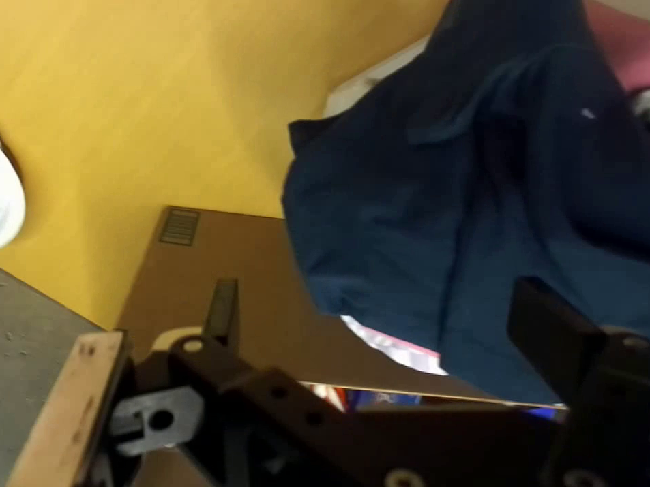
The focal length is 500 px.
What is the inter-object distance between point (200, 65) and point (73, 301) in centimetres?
41.2

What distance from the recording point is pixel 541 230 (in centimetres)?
24.3

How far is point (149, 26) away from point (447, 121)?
0.382 meters

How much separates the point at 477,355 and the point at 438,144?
12.3 cm

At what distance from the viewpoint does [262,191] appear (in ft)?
2.070

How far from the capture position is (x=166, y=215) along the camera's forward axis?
0.628 m

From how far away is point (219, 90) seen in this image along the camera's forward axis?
55.5 centimetres

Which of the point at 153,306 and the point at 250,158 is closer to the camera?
the point at 153,306

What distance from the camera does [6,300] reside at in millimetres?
657

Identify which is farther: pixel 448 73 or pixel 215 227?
pixel 215 227

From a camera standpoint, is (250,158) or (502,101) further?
(250,158)

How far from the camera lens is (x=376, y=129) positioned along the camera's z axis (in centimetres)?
30.7

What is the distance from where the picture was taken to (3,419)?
22.16 inches

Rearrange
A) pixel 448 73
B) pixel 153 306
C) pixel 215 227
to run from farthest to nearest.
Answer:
pixel 215 227, pixel 153 306, pixel 448 73

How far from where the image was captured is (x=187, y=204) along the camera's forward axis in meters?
0.637

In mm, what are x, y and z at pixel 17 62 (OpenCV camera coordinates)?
(-334, -198, 521)

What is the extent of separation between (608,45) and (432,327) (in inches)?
7.87

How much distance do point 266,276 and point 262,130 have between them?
6.79 inches

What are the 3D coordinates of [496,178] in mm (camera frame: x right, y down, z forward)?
(87, -33, 262)

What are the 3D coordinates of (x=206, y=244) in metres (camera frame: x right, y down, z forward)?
(-0.142, 0.002, 0.589)

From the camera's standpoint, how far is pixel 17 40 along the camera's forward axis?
1.669 feet

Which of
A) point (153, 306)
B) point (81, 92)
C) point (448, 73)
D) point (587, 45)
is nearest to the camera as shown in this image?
point (587, 45)

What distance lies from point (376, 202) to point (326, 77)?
31.7cm
